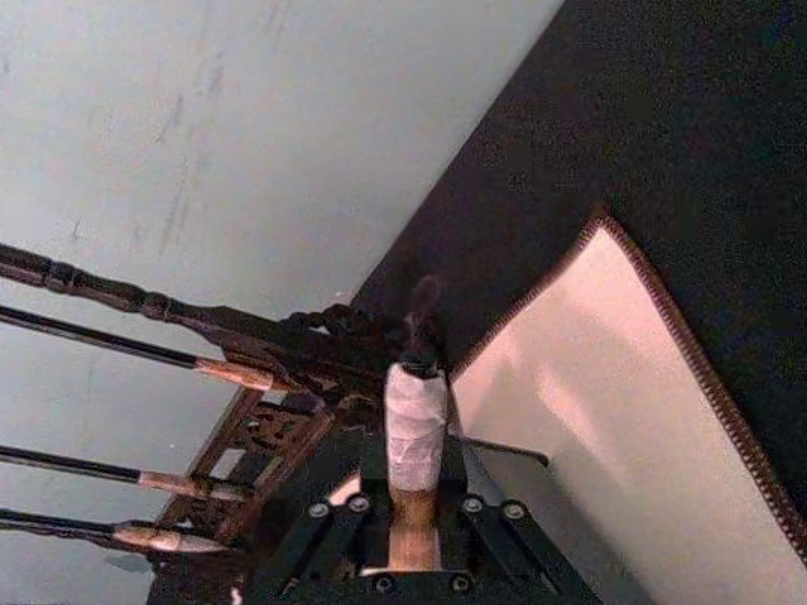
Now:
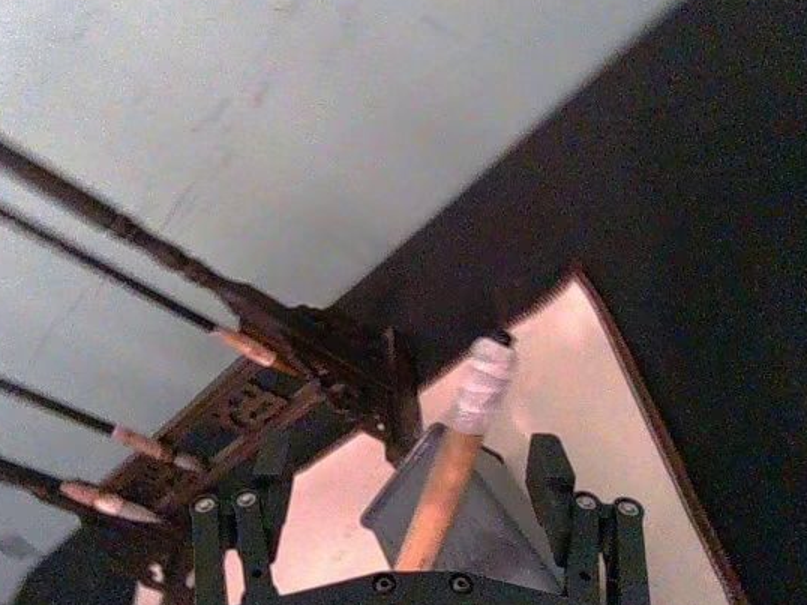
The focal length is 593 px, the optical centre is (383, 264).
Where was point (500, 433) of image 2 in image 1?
[539, 423]
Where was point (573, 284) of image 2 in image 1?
[603, 234]
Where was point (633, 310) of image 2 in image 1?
[678, 251]
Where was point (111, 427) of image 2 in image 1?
[136, 473]
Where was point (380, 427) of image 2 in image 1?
hidden
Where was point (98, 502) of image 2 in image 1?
[153, 541]
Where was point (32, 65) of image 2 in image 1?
out of view
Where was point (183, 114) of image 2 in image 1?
[142, 125]
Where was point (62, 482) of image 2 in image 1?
[114, 527]
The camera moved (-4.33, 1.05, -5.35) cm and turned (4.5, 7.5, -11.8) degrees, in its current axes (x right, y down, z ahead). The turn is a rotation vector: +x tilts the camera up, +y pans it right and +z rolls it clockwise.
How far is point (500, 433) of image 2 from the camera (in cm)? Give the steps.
Same point in image 1: (539, 423)
Lens distortion: small
Corrected for the turn = (539, 423) rotated by (-4.5, -7.5, 11.8) degrees = (421, 491)
Disparity in x = 421 − 500 = -79 px
Pixels from centre = 421 − 383 = 38 px
Depth = (focal length × move right − pixels from centre × move ahead) / disparity = (593 × (-4.33) − 38 × (-5.35)) / (-79) = (-2567.69 − (-203.3)) / (-79) = -2364.39 / (-79) = 29.9 cm
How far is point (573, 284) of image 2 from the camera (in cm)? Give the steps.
Same point in image 1: (603, 234)
Lens distortion: small
Corrected for the turn = (603, 234) rotated by (-4.5, -7.5, 11.8) degrees = (516, 317)
Disparity in x = 516 − 573 = -57 px
Pixels from centre = 516 − 383 = 133 px
Depth = (focal length × move right − pixels from centre × move ahead) / disparity = (593 × (-4.33) − 133 × (-5.35)) / (-57) = (-2567.69 − (-711.55)) / (-57) = -1856.14 / (-57) = 32.6 cm
